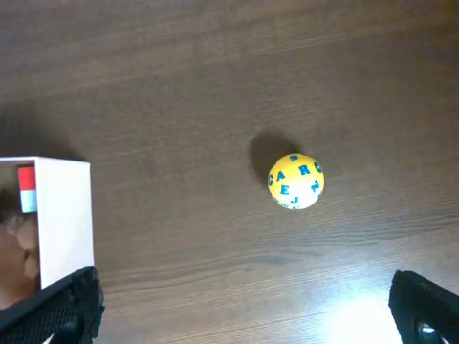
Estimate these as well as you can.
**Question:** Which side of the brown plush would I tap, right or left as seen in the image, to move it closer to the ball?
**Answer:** left

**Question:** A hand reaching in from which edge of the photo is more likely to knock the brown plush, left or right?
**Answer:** left

